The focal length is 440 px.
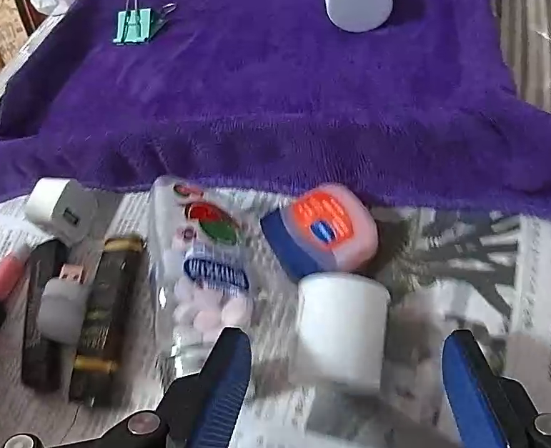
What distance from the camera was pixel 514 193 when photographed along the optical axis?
14.1 cm

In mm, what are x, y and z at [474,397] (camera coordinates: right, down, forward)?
(41, 38, 82)

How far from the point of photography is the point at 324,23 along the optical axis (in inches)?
9.57

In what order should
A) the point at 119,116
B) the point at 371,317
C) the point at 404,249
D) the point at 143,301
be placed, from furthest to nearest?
the point at 119,116 → the point at 143,301 → the point at 404,249 → the point at 371,317

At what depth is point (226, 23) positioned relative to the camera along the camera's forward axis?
0.911 ft

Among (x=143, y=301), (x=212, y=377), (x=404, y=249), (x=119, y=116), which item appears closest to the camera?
(x=212, y=377)

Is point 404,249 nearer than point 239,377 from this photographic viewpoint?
No

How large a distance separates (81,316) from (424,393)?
0.144 m

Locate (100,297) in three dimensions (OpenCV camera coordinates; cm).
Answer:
(-7.7, 3.1, 18.0)

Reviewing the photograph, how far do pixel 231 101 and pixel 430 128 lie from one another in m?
0.124

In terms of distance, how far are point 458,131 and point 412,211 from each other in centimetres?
4.0

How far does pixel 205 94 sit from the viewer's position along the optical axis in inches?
9.43

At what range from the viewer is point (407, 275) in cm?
15.1

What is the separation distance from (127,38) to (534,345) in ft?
1.092

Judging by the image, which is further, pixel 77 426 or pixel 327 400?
pixel 77 426

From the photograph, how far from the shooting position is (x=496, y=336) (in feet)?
0.422

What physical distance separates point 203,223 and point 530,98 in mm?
158

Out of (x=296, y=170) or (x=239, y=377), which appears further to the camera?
(x=296, y=170)

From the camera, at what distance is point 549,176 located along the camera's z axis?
0.423 ft

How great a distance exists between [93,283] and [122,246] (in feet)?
0.070

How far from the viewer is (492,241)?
0.478 feet

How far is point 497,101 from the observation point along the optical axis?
12.9 cm

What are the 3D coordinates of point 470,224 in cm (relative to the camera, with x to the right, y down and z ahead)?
(7.2, 0.0, 15.2)
